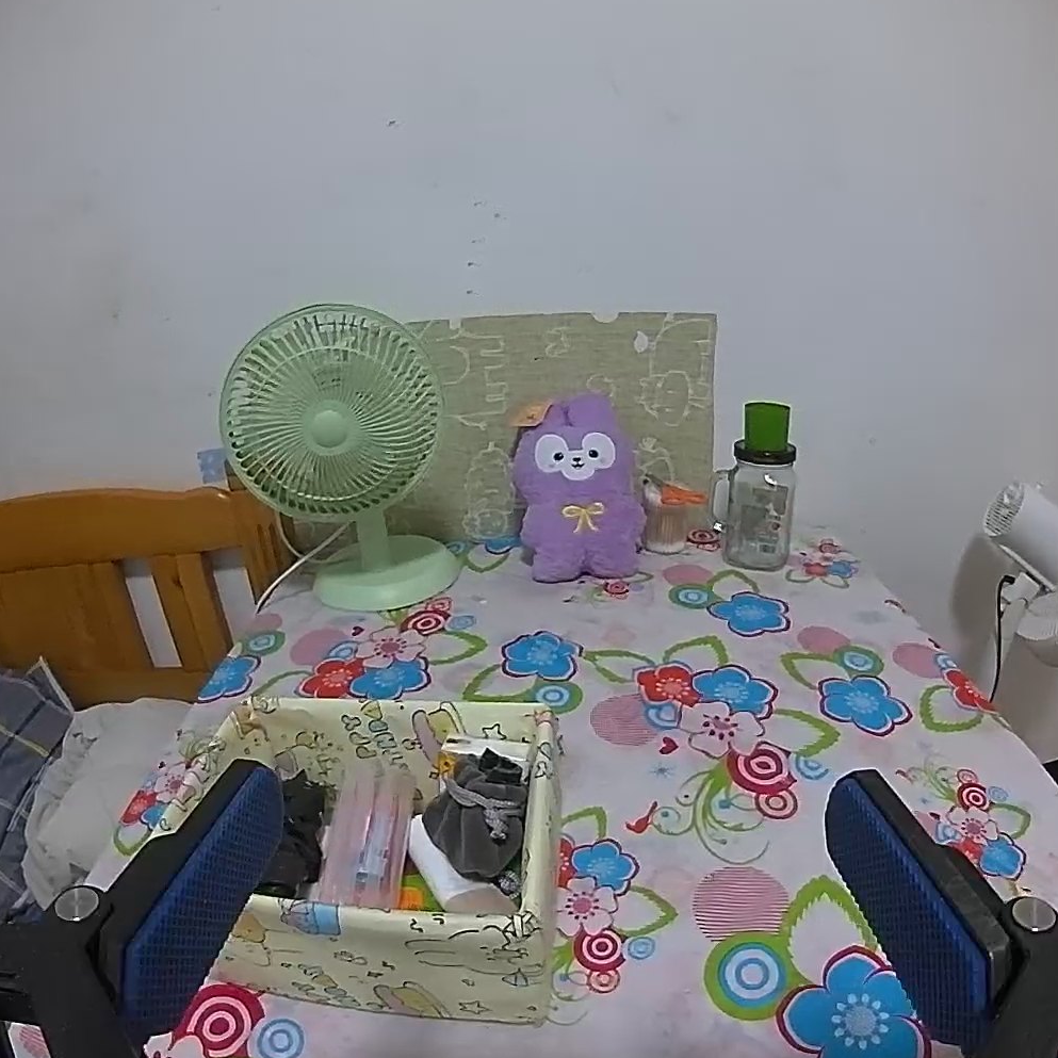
Question: Using clock directions with 12 straight ahead, is the green desk fan nearer 3 o'clock or 9 o'clock for someone behind the camera facing the same way?
Answer: 9 o'clock

Question: When the wrist drifts left in the image from above the grey drawstring pouch, is it going away from or toward the green lid?
Answer: Away from

Question: If a flash went off at the camera, which object would its light reach last, the green desk fan or the grey drawstring pouch?
Answer: The green desk fan

Question: If a photographer sorted just the green desk fan and the grey drawstring pouch into near and far layers, would the green desk fan go in the background or the foreground?
Answer: The background

Question: To put a marker next to the green lid on the side nearest the grey drawstring pouch, should it go on the right or left of the green lid in the photo?
Answer: Left

Question: Cropping away the upper part of the picture bit by bit, which of the green desk fan or the grey drawstring pouch is the last to remain?
Answer: The grey drawstring pouch

